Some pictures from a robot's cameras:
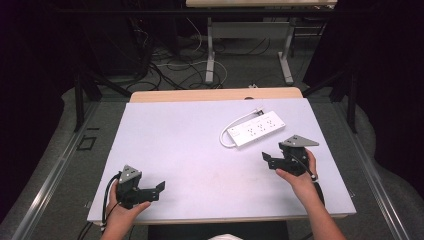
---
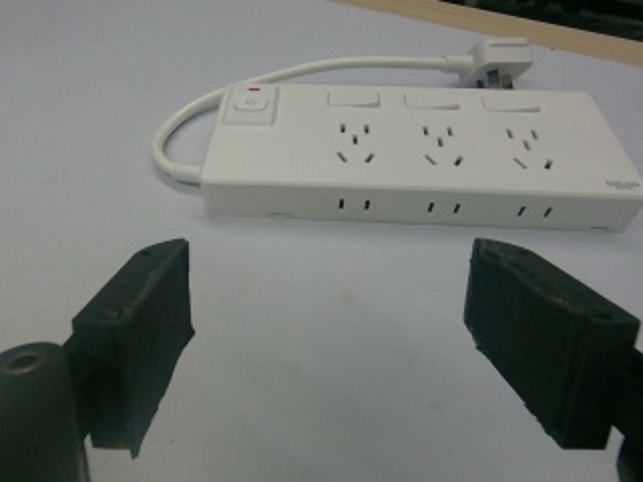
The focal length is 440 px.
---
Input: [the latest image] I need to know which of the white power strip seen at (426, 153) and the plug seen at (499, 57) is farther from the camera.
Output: plug
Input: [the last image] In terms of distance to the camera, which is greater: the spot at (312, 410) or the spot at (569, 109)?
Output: spot at (569, 109)
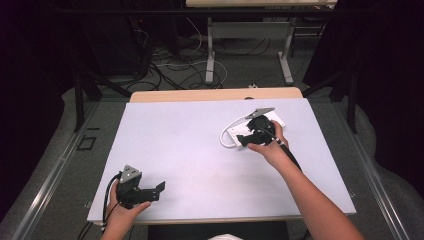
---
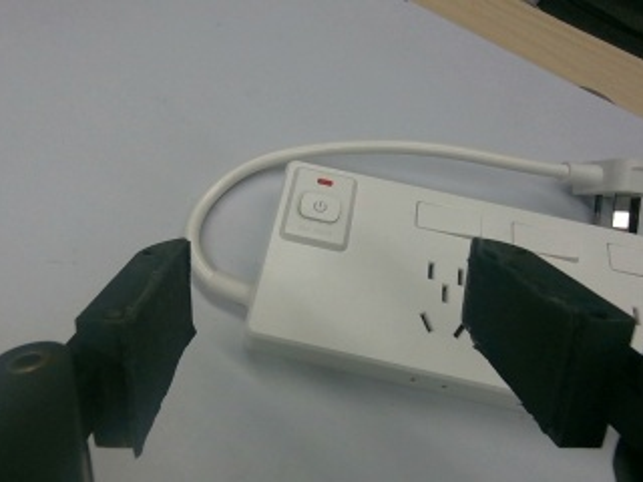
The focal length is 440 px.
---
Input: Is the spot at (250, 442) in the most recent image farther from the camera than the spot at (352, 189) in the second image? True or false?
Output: False.
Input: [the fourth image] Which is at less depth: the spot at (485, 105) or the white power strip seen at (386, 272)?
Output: white power strip seen at (386, 272)
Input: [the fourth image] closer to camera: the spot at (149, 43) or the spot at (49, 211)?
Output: spot at (49, 211)
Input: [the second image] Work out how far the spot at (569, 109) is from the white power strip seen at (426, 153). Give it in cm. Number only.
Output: 9.3
